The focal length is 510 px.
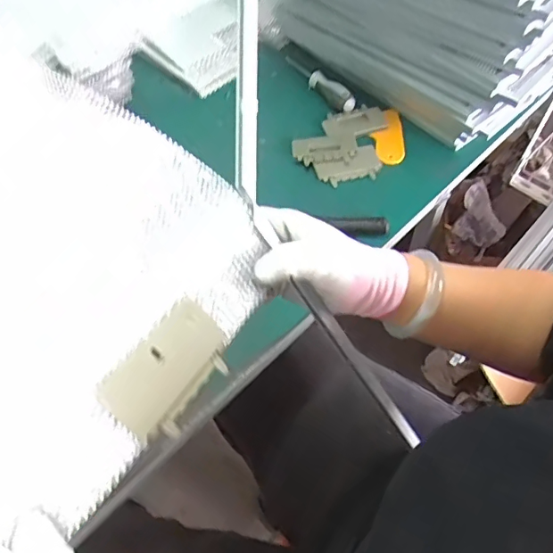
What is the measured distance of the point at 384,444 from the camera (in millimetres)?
596

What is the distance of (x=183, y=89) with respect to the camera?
0.781 metres

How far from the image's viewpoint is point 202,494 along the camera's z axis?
1090 mm

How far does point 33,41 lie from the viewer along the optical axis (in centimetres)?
61.4

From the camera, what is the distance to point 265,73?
80.7 cm

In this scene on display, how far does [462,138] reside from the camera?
26.27 inches

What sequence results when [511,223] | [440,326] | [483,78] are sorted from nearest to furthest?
[440,326] < [483,78] < [511,223]

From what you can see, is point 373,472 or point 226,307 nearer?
point 226,307

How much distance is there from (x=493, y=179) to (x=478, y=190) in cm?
8.9

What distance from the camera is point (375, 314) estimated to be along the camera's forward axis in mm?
424

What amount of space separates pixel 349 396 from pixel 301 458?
0.392 feet

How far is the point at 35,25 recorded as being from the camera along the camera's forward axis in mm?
619

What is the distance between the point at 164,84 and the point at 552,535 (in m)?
0.748

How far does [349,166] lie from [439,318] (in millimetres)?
315

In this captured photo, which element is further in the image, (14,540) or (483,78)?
(483,78)

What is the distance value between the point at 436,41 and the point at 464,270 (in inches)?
12.20

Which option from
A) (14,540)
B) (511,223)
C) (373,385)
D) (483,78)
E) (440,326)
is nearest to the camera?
(14,540)

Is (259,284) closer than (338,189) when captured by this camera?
Yes

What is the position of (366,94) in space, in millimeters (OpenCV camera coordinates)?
(136, -274, 783)

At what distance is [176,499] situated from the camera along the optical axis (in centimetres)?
110.2

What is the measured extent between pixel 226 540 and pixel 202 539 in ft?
0.098

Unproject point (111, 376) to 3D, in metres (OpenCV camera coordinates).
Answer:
(-0.097, 0.059, 0.302)

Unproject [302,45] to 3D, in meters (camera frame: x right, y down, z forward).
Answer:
(0.040, -0.347, 0.779)
